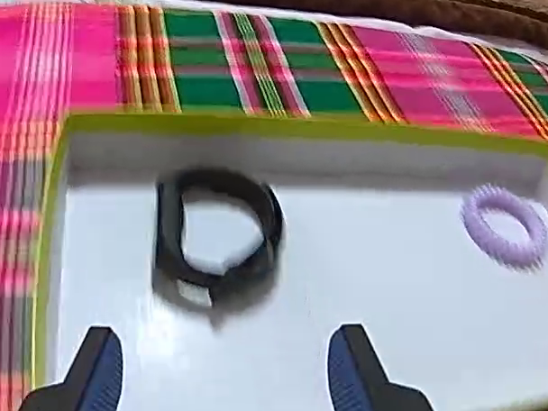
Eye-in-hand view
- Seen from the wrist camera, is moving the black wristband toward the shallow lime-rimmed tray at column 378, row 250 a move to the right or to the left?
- right
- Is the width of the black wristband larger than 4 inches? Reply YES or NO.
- NO
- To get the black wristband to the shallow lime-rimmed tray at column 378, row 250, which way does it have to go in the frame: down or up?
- down
